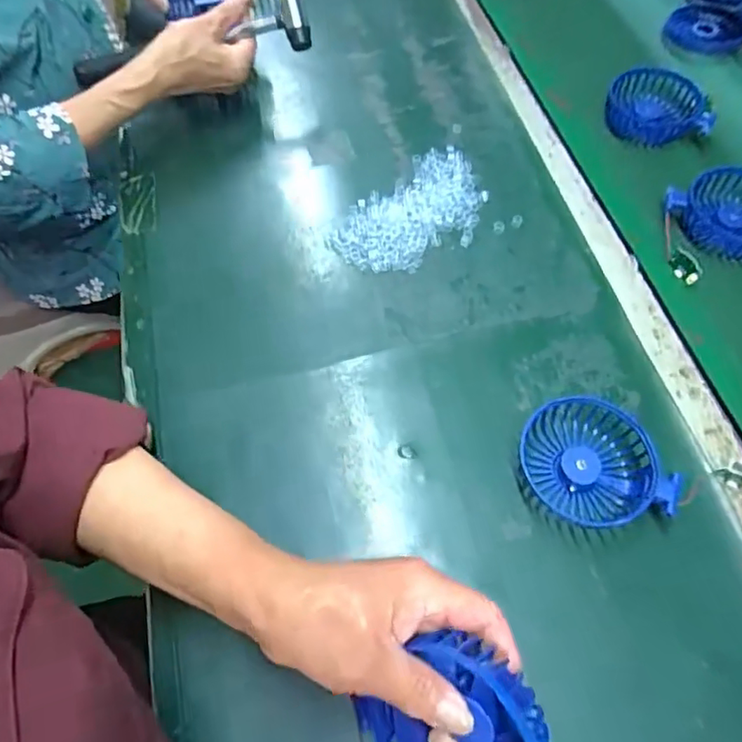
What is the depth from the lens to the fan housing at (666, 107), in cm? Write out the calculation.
Opposite edges: (603, 115), (715, 115)
Actual size across the view ≈ 11.6 cm
Size in pixels = 715 - 603 = 112 px
Focal length ≈ 560 px
Distance = focal length * actual size / size in pixels = 560 * 11.6 / 112 = 58.0 cm
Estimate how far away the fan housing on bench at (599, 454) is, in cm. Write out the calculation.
Opposite edges: (520, 474), (678, 474)
Actual size across the view ≈ 11.1 cm
Size in pixels = 678 - 520 = 158 px
Distance = focal length * actual size / size in pixels = 560 * 11.1 / 158 = 39.3 cm
